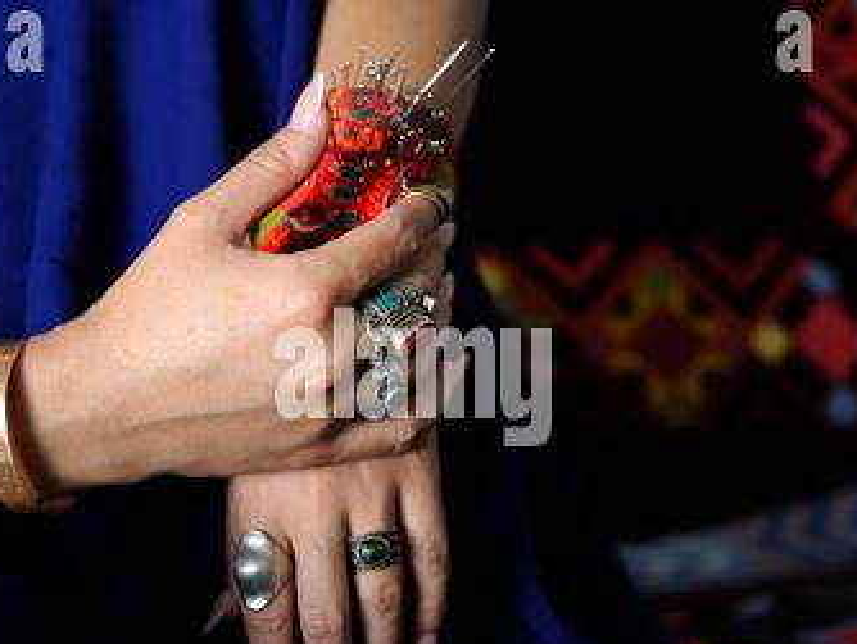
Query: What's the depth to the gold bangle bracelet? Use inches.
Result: It's roughly 25.6 inches from the lens.
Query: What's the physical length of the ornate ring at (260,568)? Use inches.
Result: About 1.2 inches, I think.
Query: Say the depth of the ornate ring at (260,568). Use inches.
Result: Maybe 26.9 inches.
